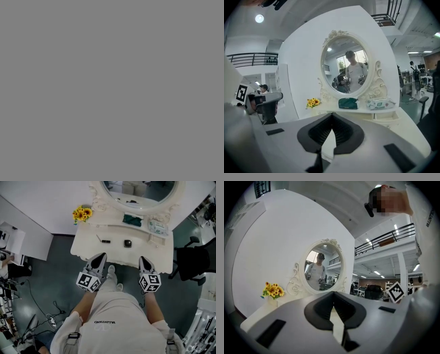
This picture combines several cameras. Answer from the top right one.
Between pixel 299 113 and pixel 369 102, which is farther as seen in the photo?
pixel 299 113

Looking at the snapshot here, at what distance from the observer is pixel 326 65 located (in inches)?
22.97

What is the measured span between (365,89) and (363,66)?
0.631 ft

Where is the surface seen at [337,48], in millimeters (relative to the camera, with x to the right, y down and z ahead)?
(54, -389, 496)

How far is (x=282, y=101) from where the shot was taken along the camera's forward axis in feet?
3.629

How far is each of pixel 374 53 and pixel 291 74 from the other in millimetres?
1520

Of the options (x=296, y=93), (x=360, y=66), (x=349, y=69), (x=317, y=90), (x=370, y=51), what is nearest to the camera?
(x=370, y=51)

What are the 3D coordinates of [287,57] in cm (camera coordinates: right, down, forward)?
(-128.7, -84.6, 122.3)

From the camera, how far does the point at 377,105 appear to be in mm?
268

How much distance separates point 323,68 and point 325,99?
358 mm

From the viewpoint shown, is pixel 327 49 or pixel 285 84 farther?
pixel 285 84

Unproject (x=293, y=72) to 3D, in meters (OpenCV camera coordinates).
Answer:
(-0.855, -0.309, 1.052)

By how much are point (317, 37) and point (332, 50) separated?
33.8cm

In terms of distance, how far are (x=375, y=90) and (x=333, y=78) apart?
40.2 cm

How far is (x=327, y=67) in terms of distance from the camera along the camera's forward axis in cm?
58.1

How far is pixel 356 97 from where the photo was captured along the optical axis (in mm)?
390

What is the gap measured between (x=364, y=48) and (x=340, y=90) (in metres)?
0.433

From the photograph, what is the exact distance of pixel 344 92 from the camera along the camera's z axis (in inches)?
20.91

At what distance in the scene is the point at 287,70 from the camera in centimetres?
125.7

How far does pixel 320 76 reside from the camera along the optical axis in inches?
23.35

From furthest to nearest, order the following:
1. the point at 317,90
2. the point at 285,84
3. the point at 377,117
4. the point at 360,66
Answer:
the point at 285,84, the point at 317,90, the point at 360,66, the point at 377,117

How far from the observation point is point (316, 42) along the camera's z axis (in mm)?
590

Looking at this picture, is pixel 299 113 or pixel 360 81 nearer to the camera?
pixel 360 81
